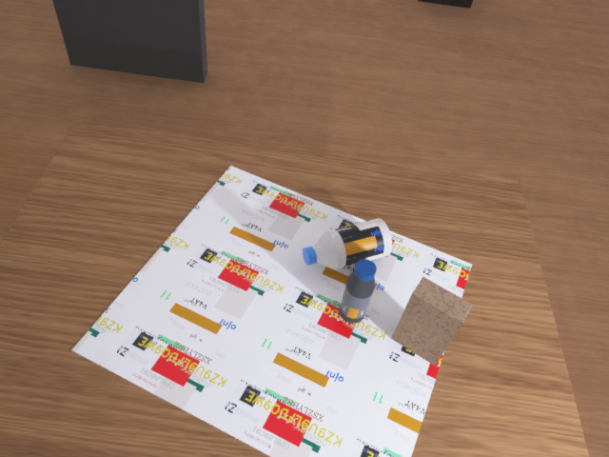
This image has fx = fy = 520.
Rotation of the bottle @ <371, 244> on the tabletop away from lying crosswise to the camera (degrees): 21
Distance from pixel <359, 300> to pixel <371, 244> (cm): 12.2
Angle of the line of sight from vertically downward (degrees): 40
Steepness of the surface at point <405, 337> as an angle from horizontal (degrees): 90
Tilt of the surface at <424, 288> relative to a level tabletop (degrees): 0
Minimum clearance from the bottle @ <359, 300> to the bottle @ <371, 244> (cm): 4.9
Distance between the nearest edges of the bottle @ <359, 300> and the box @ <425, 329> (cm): 5.3
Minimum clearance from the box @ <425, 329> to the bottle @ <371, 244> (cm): 11.3
